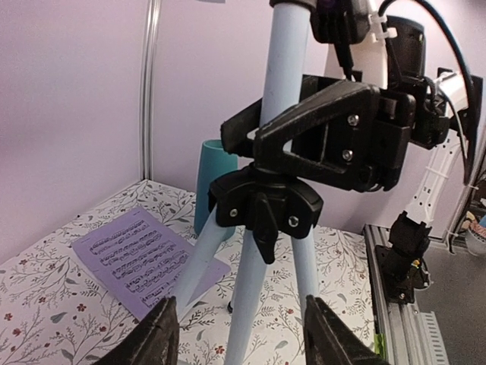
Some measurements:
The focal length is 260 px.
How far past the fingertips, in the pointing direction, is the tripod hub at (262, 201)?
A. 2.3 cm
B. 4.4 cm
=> B
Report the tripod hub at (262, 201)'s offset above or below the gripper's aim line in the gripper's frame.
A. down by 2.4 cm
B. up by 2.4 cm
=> B
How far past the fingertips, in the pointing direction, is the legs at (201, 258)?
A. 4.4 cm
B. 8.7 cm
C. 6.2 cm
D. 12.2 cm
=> A
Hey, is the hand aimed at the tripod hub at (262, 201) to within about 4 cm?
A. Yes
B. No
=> A
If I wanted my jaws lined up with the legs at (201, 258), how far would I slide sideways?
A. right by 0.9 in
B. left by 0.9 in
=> B
